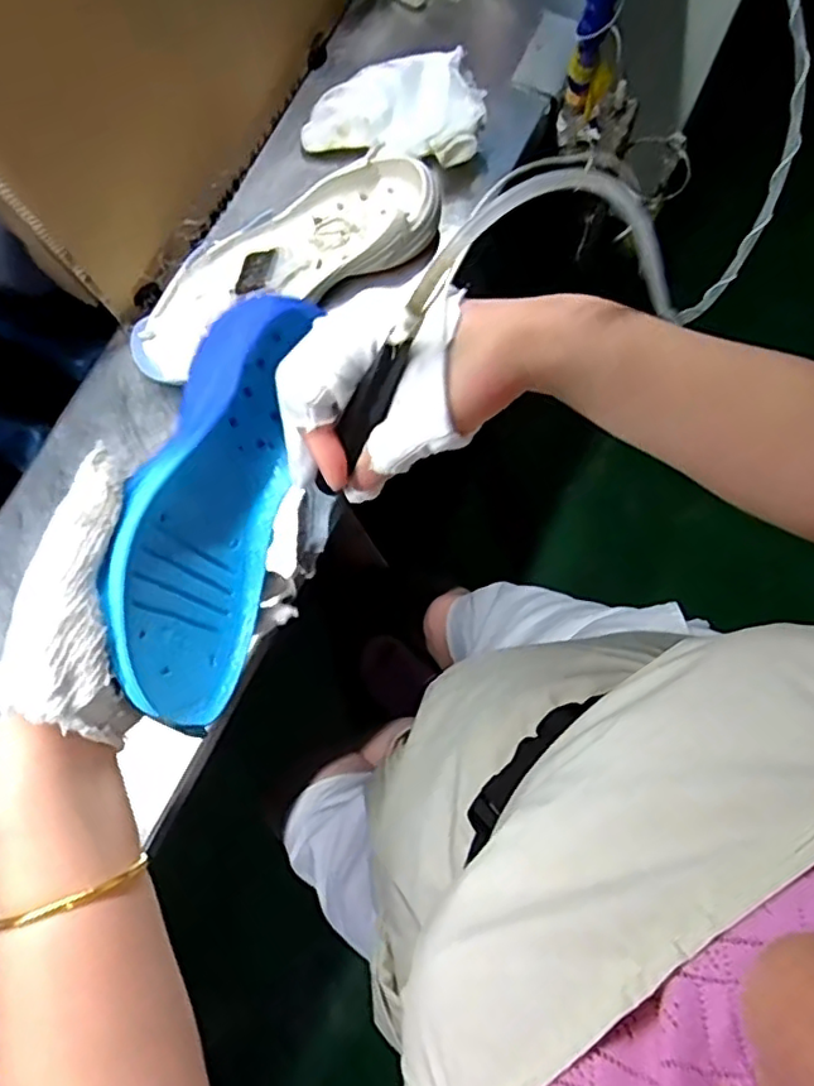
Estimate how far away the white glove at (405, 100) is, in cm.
63.9
